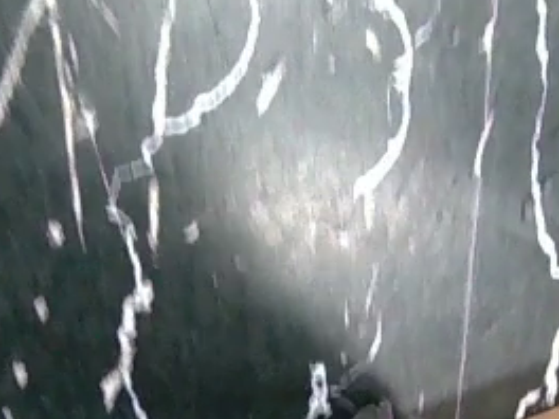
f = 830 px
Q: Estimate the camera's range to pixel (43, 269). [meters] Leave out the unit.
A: 0.120
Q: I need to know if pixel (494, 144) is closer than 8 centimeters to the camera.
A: Nope.
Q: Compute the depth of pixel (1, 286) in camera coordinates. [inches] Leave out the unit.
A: 4.7
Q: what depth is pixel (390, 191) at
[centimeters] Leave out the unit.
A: 13.2
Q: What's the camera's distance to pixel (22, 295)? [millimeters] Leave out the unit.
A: 120
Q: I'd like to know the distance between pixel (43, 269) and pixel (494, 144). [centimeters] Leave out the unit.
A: 7.2
